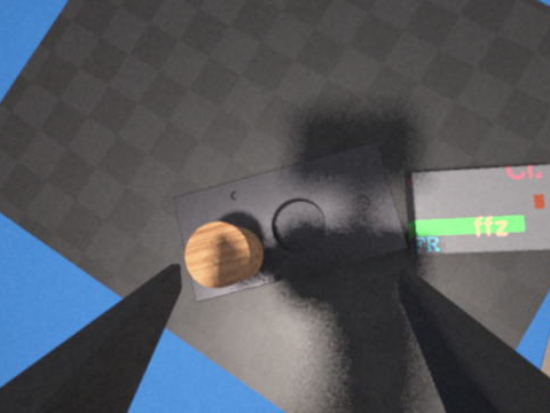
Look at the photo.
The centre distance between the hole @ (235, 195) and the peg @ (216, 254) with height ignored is 1.5 inches.
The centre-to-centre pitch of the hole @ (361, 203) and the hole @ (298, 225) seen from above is 1.6 inches.
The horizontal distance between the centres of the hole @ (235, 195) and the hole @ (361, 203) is 3.1 inches.
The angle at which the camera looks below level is 80 degrees.
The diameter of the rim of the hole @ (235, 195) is 0.2 inches.
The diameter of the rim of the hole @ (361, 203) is 0.4 inches.
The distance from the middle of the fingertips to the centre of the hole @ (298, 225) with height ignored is 1.1 inches.
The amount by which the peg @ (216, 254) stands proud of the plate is 1.7 inches.
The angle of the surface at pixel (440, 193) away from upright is 90 degrees.
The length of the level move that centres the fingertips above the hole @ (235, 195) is 2.5 inches.
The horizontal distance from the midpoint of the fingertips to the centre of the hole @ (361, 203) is 2.1 inches.
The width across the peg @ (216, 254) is 1.3 inches.
